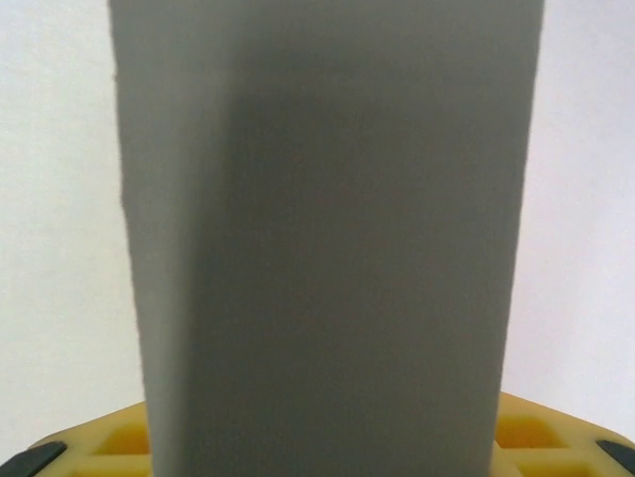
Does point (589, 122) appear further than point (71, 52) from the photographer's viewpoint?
Yes

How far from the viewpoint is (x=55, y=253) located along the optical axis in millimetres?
120

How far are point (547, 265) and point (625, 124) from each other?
86 mm

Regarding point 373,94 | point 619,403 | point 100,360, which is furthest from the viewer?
point 619,403

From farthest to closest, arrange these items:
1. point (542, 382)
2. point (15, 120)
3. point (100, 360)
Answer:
point (542, 382) > point (100, 360) > point (15, 120)

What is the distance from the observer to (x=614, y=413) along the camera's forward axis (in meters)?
0.281

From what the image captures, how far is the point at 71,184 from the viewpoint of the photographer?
0.385 ft

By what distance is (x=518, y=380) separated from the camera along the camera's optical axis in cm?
22.5

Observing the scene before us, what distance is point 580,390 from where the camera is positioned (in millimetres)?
254

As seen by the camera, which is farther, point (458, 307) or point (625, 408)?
point (625, 408)

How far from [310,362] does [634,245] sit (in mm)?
272

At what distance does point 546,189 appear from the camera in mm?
199

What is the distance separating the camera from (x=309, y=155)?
0.155 ft

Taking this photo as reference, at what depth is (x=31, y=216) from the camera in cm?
11.5

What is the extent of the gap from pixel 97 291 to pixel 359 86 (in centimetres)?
11.2

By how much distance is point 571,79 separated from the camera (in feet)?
0.625

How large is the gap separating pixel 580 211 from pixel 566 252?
0.022 m

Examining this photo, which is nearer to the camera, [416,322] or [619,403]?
[416,322]

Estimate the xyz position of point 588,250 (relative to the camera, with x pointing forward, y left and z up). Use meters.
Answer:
(0.226, -0.150, -0.007)

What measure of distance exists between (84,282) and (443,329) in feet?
0.367

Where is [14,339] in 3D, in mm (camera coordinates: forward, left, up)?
(120, 87, -29)

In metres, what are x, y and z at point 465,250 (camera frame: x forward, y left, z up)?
(0.051, -0.018, -0.001)

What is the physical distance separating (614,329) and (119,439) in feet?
0.950
